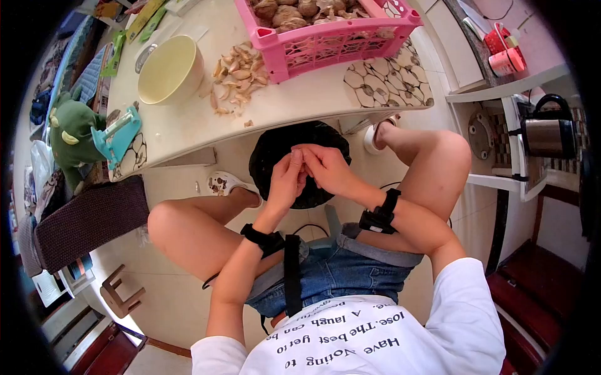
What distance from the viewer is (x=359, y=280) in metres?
0.336

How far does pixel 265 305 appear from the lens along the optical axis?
0.354m

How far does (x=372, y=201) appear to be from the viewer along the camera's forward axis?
11.75 inches

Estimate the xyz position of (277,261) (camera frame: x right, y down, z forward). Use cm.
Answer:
(-5.5, 14.6, 39.2)

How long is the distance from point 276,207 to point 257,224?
0.046 m

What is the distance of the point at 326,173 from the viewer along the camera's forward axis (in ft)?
0.984

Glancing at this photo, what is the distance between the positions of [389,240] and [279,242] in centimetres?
22.0

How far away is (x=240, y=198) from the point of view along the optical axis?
0.609 meters

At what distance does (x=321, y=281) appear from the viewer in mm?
341

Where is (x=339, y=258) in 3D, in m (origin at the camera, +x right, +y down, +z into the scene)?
(0.084, 0.148, 0.413)

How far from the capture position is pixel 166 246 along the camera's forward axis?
275 millimetres

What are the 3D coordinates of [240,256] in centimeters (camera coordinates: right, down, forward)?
(-10.5, 10.8, 30.2)

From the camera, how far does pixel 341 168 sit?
11.63 inches

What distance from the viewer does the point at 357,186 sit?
29.5cm

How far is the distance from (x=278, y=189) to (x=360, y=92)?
0.204 metres

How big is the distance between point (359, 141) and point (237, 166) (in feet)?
1.682
